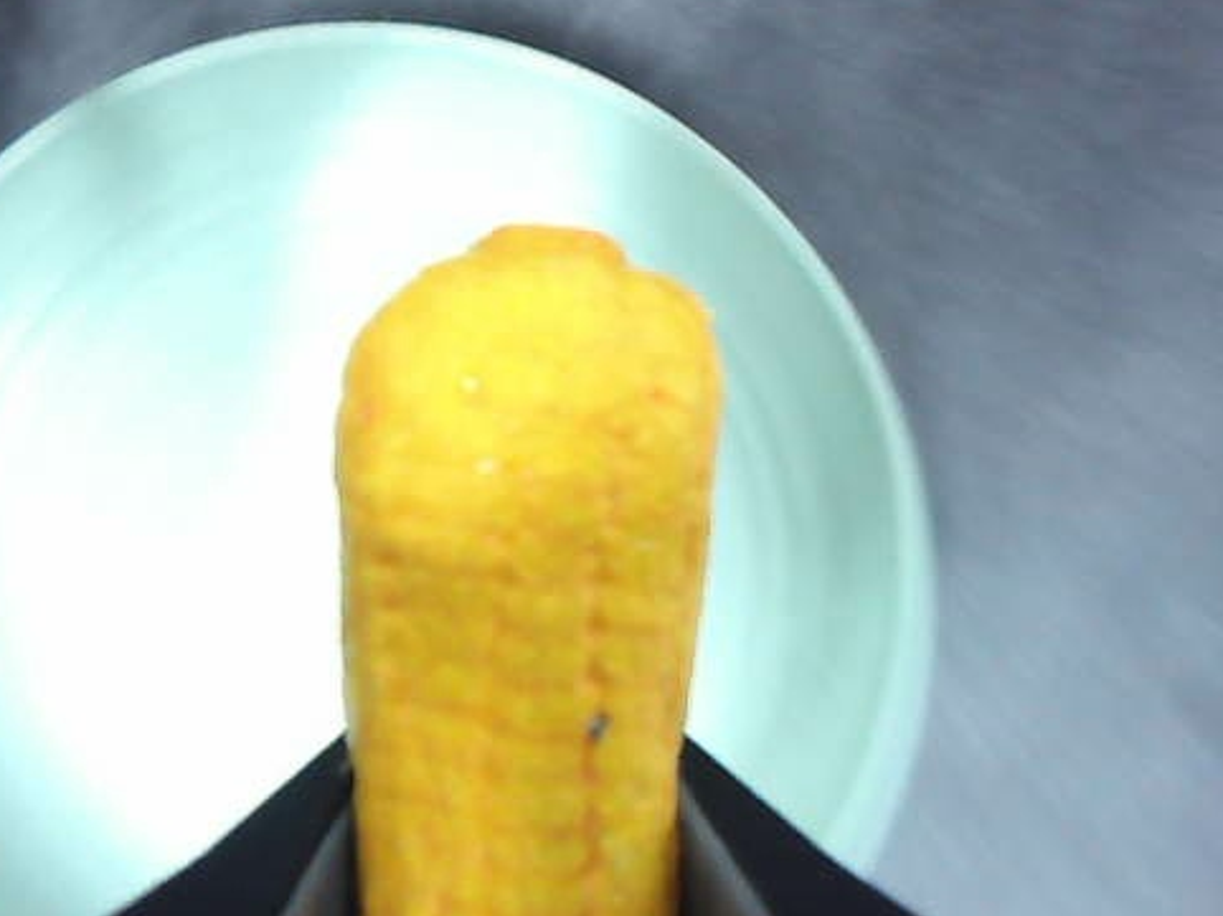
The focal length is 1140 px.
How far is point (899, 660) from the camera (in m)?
0.219
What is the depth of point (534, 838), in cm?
9.2
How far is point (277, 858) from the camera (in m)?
0.096
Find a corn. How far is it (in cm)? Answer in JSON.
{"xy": [529, 660], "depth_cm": 9.1}
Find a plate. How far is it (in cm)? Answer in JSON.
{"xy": [39, 564], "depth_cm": 22.3}
